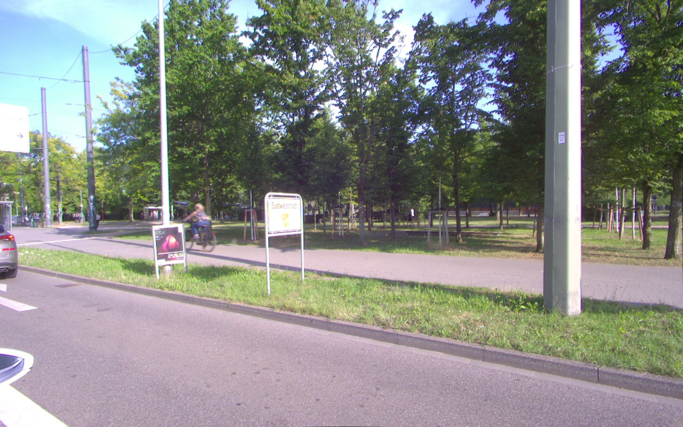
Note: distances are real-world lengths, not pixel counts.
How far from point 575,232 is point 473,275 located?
2889mm

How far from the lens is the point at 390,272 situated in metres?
7.75

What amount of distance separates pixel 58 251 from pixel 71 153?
3705cm

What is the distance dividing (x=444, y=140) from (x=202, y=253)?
8.77 meters

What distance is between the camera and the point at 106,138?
67.1 feet

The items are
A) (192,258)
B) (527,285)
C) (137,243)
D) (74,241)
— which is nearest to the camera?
(527,285)

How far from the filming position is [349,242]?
580 inches

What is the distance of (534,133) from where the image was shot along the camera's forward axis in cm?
987

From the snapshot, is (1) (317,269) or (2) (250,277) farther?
(1) (317,269)

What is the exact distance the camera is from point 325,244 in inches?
543

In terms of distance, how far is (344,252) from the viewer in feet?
36.8

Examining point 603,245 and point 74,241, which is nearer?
point 603,245

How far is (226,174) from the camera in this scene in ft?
63.8

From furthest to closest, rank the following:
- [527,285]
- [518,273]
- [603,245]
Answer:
[603,245], [518,273], [527,285]

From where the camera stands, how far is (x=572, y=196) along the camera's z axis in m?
4.54

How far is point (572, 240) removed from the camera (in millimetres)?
4560

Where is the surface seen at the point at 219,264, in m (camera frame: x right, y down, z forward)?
(-3.26, 1.14, 9.28)

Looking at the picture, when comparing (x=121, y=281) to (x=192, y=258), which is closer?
(x=121, y=281)

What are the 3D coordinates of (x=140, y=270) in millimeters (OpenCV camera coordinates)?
(-5273, 1272, 9150)

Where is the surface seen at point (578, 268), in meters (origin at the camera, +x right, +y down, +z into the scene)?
(3.07, 0.60, 4.53)

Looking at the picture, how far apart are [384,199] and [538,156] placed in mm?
22471

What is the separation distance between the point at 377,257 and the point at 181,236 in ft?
16.8

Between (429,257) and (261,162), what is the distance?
9.75 meters
